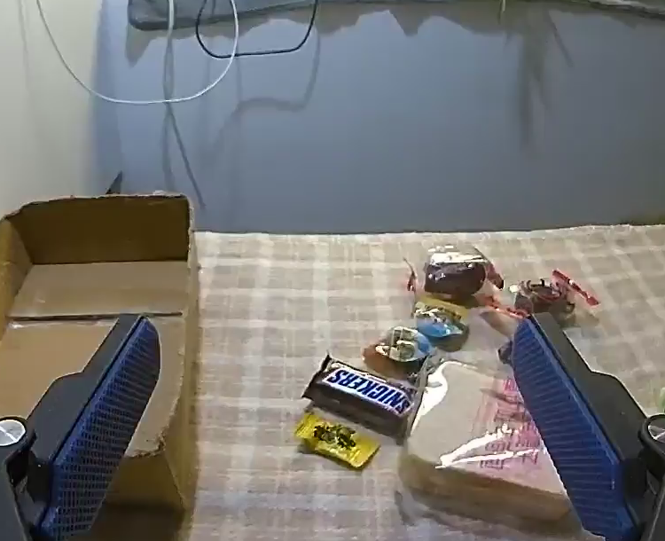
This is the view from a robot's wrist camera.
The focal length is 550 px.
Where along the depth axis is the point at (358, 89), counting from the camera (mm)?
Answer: 837 mm
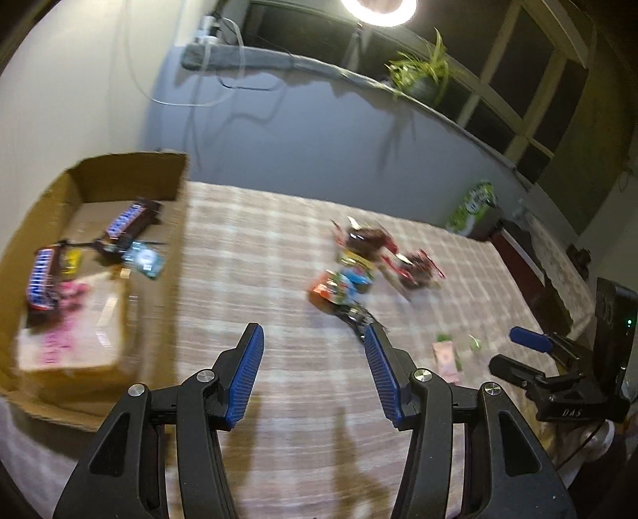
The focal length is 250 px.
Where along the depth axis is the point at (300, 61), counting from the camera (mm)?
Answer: 469 mm
